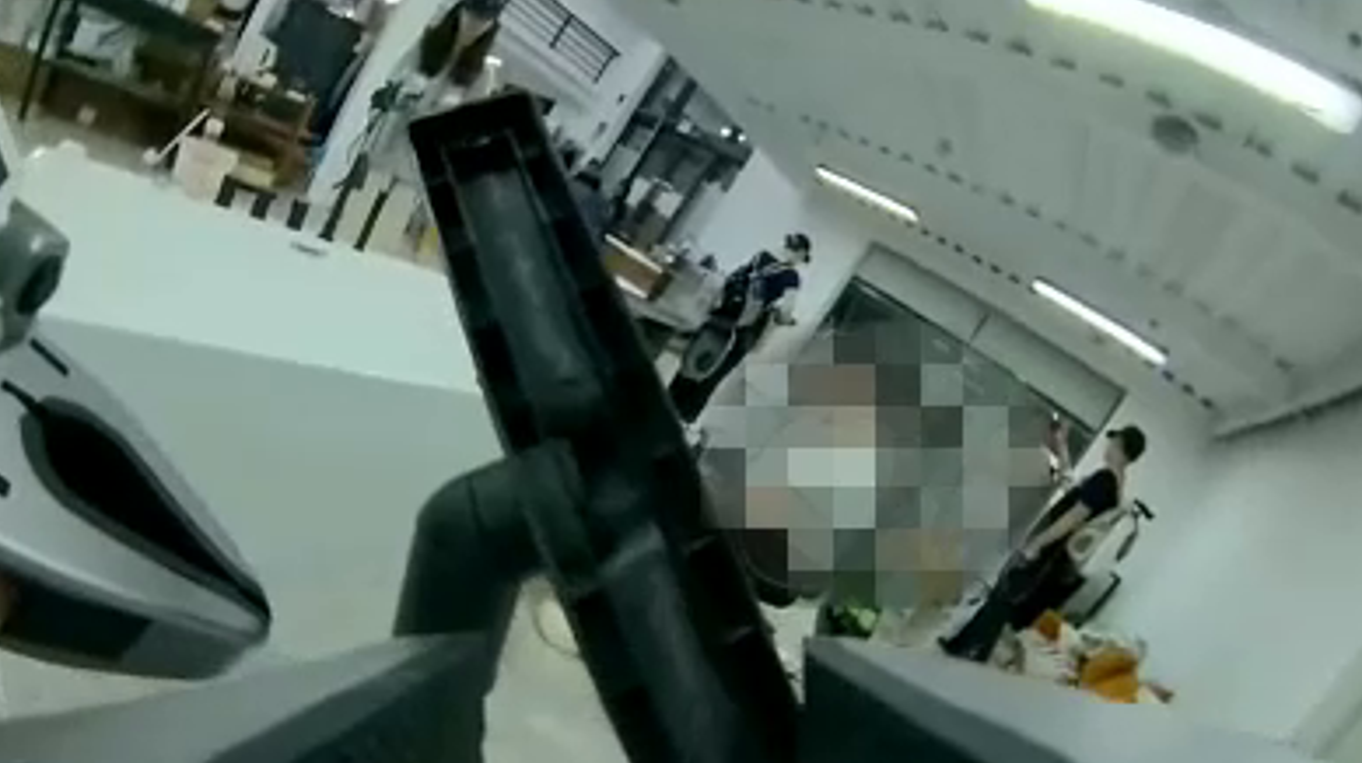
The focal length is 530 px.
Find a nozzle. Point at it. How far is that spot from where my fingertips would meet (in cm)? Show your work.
Where the fingertips would meet: at (605, 621), depth ≈ 10.7 cm
Nozzle: at (603, 491), depth ≈ 14.2 cm
Ahead = object depth - fingertip depth = 14.2 - 10.7 = 3.5 cm
Right of the fingertips ≈ -0.2 cm
Down from the fingertips ≈ -2.1 cm
Straight-line distance = √(ahead² + right² + down²) = √(3.5² + (-0.2)² + (-2.1)²) = 4.1 cm
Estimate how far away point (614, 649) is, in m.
0.13
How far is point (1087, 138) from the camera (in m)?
2.28
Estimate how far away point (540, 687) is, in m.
1.19
